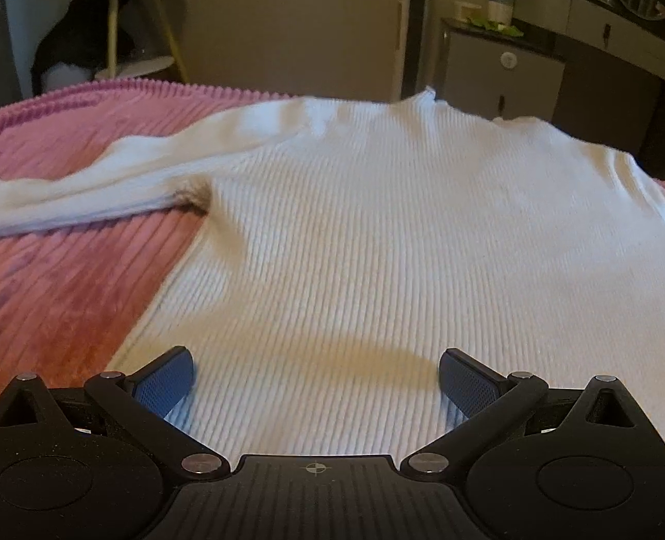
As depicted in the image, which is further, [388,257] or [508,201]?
[508,201]

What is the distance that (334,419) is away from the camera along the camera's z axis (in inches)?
5.82

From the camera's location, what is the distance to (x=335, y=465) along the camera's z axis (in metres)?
0.063

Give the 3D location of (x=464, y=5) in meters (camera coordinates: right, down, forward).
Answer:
(0.510, -0.982, 1.147)

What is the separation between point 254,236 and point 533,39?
1.388 m

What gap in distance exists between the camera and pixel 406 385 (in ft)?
0.530

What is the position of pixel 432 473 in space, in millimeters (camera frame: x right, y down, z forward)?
(18, 37, 62)

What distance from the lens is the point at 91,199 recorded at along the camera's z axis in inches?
9.01

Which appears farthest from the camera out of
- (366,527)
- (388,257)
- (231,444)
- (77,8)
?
(77,8)

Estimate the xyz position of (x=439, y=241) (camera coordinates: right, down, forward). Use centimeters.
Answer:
(6.5, -1.7, 23.0)

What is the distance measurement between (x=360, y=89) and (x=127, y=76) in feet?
3.427

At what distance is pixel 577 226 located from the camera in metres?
0.258

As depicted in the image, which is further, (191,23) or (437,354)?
(191,23)

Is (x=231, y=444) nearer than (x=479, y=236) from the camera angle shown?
Yes

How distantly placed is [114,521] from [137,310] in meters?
0.150

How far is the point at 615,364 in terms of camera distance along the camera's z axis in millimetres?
172

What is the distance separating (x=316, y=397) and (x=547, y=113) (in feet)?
4.380

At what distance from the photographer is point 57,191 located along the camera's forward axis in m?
0.235

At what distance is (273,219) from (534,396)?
0.171m

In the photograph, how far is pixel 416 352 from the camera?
0.569 ft

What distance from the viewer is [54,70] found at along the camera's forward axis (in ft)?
4.109

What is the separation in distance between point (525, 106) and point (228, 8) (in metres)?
1.316

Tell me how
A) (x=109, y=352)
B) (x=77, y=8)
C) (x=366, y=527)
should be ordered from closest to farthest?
(x=366, y=527)
(x=109, y=352)
(x=77, y=8)
